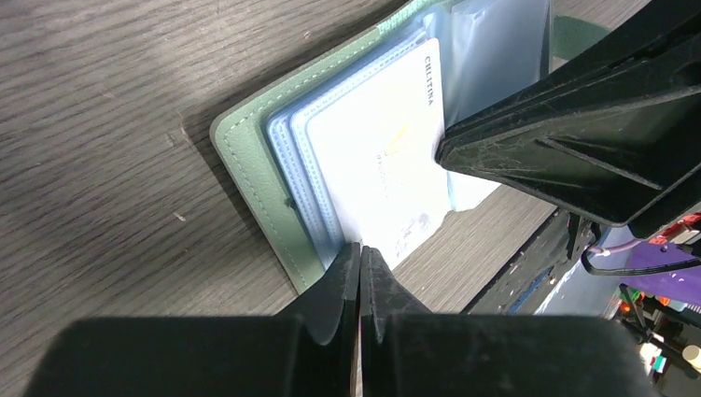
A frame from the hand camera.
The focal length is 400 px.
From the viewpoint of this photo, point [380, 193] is 14.5cm away.
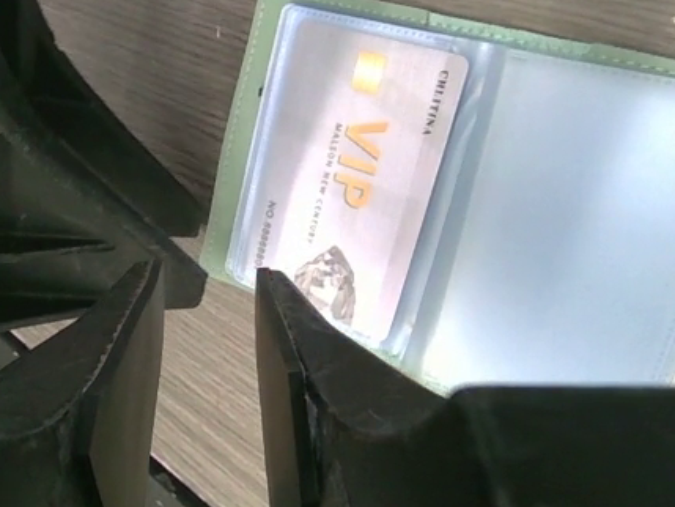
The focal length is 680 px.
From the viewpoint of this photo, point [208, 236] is 24.7cm away.
